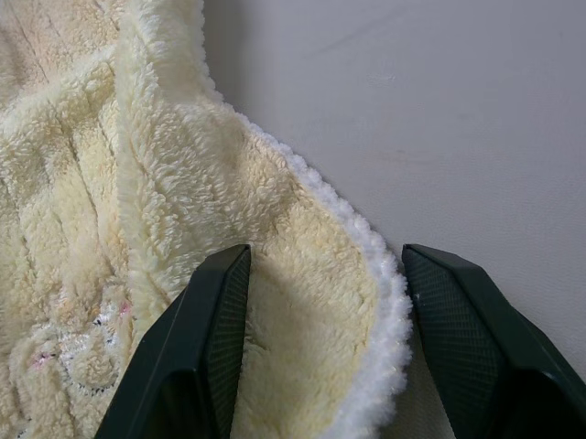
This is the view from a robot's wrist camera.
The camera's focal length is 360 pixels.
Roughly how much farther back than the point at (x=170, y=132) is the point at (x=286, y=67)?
3.1 centimetres.

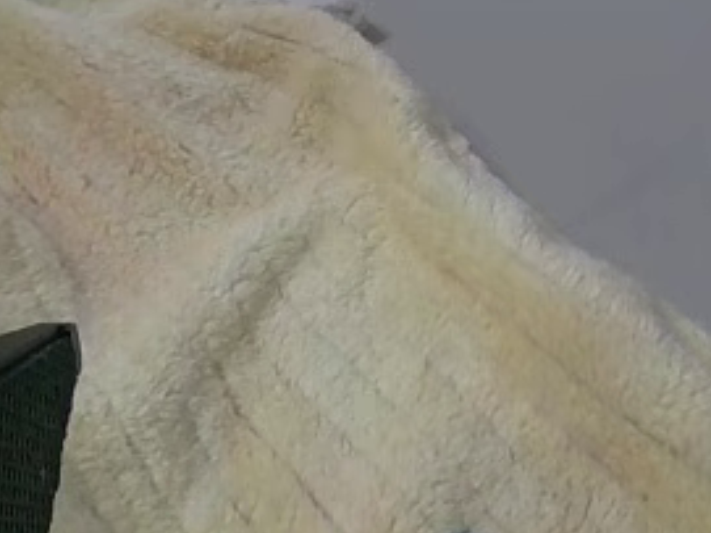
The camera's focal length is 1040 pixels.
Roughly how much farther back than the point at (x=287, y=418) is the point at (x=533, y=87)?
5.5 centimetres.

